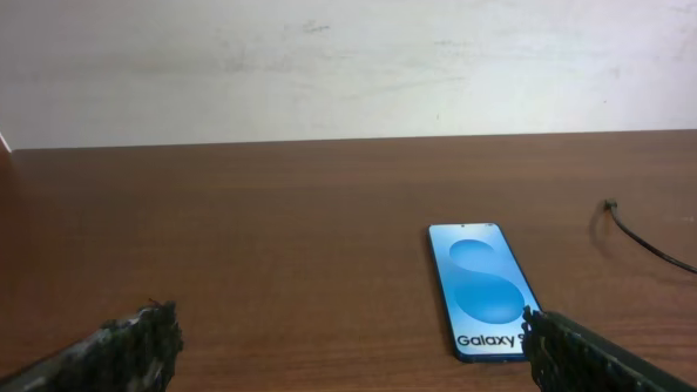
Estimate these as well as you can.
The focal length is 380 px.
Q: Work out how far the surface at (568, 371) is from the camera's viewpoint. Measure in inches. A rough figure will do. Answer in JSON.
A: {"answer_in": 3}
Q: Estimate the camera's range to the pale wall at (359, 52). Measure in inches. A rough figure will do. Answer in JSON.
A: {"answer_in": 22}
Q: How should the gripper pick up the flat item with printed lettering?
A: Grip it gently by its side edges.
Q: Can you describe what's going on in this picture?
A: A mostly bare brown table stands in front of a pale, slightly scuffed wall. A flat rectangular item with a blue face and the word "Galaxy" lies toward the right, and a thin black cable comes in from the right edge. Dark gripper fingers reach in from the bottom corners, one of them overlapping the blue item.
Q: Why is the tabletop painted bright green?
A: The tabletop isn't green; it's a dark brown, wood-like surface.
